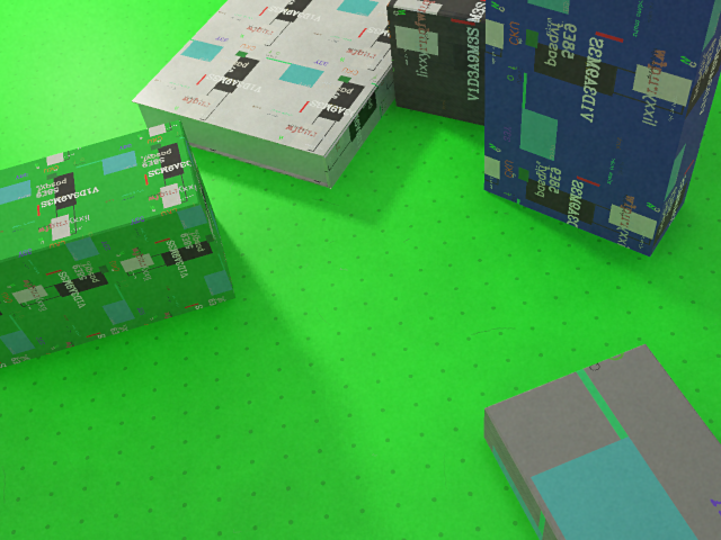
The z-distance from the camera to point x=657, y=412 is 33.2 cm.
As far as I can tell, the box at pixel x=65, y=249 is 36.6 cm from the camera.
Of point x=545, y=35 and point x=718, y=131, the camera is farther from point x=718, y=131.
From the viewpoint of this photo, point x=185, y=439 is 37.8 cm away.
Between point x=619, y=406 and point x=187, y=25, the lens is nearest to point x=619, y=406.
Along the camera's viewing axis, point x=42, y=322 is 39.7 cm out.
The Euclidean distance from the box at pixel x=65, y=249 to point x=187, y=25 measures 26.8 cm.
